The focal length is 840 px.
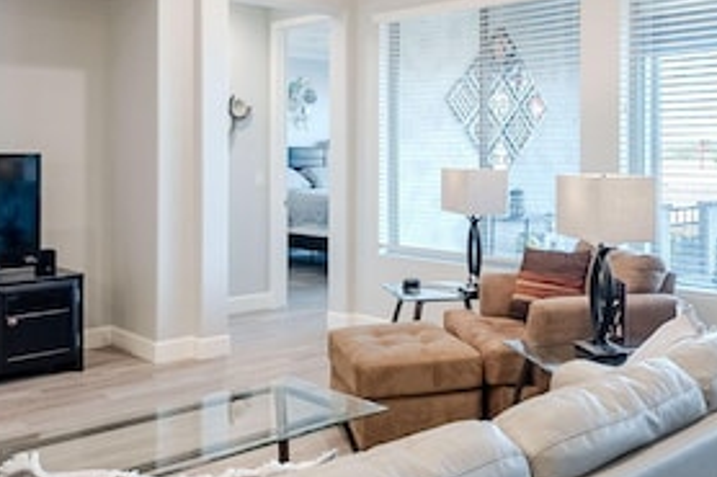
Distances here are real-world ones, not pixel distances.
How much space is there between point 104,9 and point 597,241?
3.97 meters

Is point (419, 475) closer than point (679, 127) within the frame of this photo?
Yes

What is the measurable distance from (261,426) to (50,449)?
642mm

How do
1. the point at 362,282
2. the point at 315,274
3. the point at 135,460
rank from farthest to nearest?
the point at 315,274 > the point at 362,282 > the point at 135,460

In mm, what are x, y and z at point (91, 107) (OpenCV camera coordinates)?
(-1774, -894, 5713)

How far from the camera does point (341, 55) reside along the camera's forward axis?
20.2 ft

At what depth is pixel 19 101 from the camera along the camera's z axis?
5.39 meters

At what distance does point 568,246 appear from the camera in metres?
4.92

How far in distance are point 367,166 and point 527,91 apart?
58.2 inches

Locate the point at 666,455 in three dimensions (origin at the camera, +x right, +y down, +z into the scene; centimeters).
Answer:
(58, 40, 158)

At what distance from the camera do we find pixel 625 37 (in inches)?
175

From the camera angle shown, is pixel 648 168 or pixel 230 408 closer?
pixel 230 408

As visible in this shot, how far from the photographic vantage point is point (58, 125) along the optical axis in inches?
219

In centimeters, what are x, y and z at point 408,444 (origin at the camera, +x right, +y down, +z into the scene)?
(8, 32, 136)

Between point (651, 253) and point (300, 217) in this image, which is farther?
point (300, 217)

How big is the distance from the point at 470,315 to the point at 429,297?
49 cm

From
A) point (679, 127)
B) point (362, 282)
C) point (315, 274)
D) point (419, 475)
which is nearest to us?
point (419, 475)

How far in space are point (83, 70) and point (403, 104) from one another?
7.12ft

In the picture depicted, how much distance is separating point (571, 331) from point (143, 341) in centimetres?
299

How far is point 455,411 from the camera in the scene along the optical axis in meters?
3.73

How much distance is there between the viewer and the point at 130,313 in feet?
18.8

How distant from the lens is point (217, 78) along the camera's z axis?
539cm

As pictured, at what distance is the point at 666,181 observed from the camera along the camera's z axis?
4.37m
